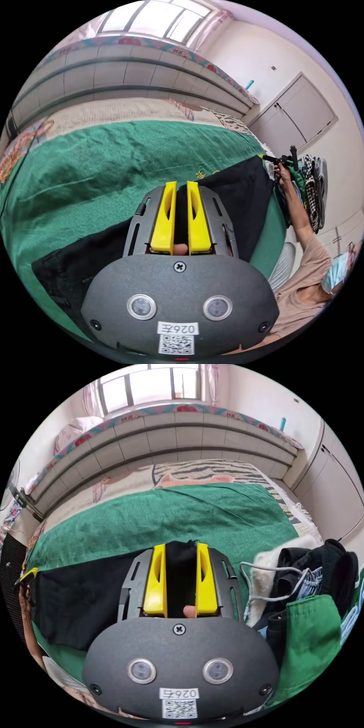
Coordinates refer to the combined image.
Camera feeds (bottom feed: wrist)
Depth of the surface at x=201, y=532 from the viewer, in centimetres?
31.0 centimetres
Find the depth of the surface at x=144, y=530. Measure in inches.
12.4 inches
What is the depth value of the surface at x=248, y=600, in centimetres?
22.9 centimetres
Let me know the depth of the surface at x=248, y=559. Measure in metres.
0.273 metres
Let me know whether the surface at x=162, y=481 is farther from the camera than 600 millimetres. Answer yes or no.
no
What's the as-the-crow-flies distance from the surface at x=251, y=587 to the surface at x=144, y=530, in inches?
13.5 inches
